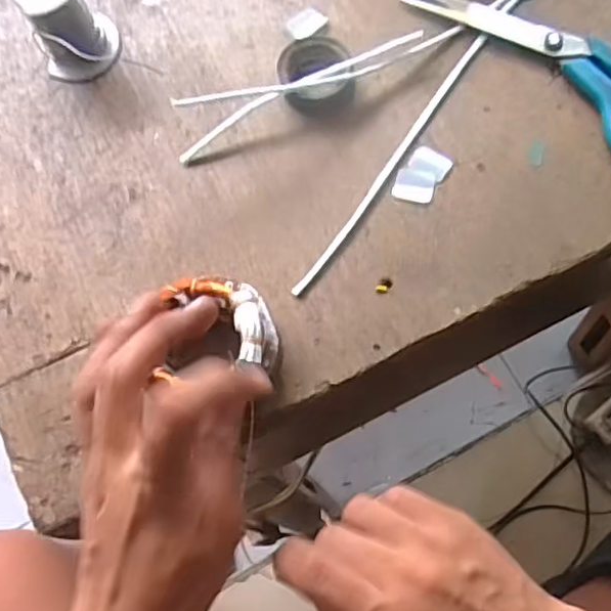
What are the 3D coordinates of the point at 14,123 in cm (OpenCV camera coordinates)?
(-18.2, -11.4, 44.8)

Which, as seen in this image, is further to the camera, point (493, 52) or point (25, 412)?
point (493, 52)

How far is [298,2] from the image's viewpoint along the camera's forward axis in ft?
1.49

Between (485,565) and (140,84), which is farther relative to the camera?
(140,84)

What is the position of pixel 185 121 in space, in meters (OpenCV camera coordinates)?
(-0.073, -0.115, 0.429)

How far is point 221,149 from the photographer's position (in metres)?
0.42

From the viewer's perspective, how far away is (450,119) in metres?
0.40

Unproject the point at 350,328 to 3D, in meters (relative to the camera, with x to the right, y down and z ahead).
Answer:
(0.028, 0.014, 0.359)

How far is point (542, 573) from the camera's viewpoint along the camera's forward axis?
2.375ft

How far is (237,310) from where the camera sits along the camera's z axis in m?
0.33

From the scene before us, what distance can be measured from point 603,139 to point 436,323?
163 mm

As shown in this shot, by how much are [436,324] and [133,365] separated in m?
0.17

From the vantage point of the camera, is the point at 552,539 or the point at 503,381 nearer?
the point at 552,539

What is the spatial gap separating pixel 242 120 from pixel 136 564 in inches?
10.86

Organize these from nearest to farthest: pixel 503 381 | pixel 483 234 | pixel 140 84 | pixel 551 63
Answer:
pixel 483 234, pixel 551 63, pixel 140 84, pixel 503 381

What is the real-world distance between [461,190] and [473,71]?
0.294ft

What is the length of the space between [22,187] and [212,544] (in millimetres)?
267

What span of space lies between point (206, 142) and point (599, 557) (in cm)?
60.5

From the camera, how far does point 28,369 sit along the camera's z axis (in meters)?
0.38

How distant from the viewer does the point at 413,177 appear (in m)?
0.39

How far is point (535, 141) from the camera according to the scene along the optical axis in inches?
15.23

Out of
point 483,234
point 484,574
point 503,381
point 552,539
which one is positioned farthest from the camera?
point 503,381

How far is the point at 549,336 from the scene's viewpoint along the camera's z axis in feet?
3.22
